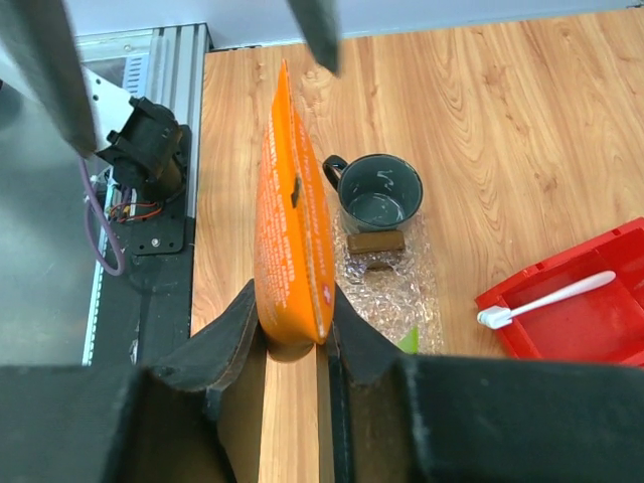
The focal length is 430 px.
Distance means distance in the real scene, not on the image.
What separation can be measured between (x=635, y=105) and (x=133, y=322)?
725 millimetres

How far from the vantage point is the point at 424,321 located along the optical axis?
1.668 feet

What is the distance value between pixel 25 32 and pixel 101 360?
1.586 feet

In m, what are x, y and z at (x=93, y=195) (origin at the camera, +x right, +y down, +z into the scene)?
(-0.307, -0.061, 0.555)

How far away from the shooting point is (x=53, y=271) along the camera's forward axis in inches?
21.34

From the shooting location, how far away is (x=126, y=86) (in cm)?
66.3

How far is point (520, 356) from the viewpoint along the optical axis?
460 millimetres

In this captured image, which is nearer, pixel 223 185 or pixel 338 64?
pixel 338 64

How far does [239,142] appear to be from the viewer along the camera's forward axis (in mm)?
614

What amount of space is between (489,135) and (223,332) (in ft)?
1.94

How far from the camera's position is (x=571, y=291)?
48.9 cm

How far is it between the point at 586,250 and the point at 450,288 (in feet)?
0.47

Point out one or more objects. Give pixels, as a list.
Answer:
- orange tube (294, 231)

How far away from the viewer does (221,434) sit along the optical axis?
61mm

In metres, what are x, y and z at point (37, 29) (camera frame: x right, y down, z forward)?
(-0.067, -0.050, 0.096)

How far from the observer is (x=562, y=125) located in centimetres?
60.8

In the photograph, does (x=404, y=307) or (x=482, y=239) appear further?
(x=482, y=239)

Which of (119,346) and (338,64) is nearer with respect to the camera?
(338,64)
